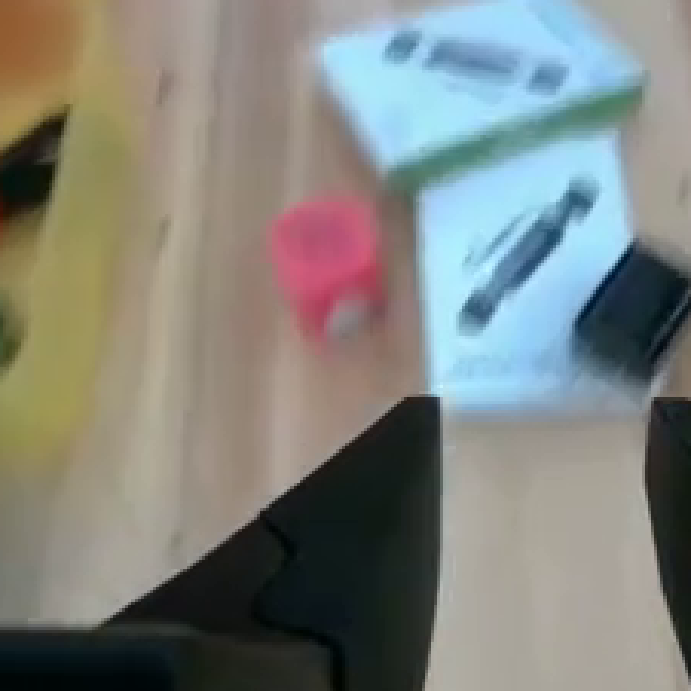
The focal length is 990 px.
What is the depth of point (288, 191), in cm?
41.5
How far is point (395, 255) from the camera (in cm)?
40.0
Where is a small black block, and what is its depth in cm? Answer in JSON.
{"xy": [637, 310], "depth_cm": 33.3}
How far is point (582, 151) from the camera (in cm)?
40.5
